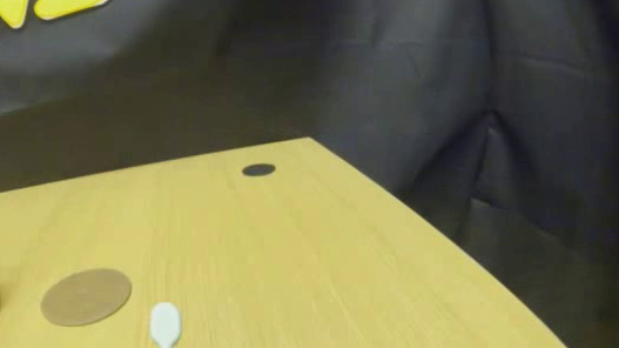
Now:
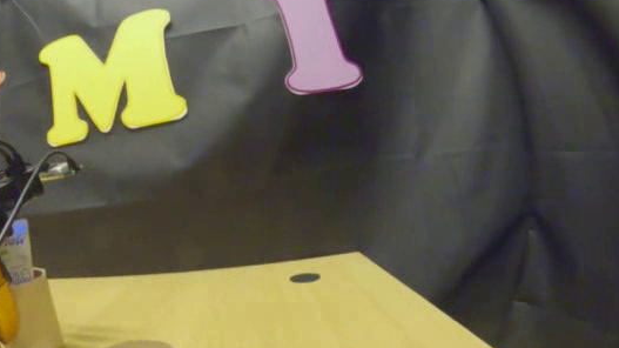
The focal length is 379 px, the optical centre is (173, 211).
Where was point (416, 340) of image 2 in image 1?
[405, 250]
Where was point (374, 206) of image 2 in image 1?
[326, 89]
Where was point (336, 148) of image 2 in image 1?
[283, 31]
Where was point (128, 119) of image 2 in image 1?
[42, 10]
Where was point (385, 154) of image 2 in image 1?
[338, 39]
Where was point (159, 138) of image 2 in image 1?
[79, 27]
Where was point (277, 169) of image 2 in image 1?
[217, 54]
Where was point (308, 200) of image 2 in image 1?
[253, 86]
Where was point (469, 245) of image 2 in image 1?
[427, 138]
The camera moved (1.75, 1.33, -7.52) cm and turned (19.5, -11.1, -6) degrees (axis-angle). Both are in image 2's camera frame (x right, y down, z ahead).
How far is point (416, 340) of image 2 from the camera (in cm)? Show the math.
Same point in image 1: (405, 250)
Lens distortion: too large to triangulate
Estimated depth ≈ 30.2 cm
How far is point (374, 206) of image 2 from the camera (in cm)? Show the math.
Same point in image 1: (326, 89)
Lens distortion: too large to triangulate
Estimated depth ≈ 67.5 cm
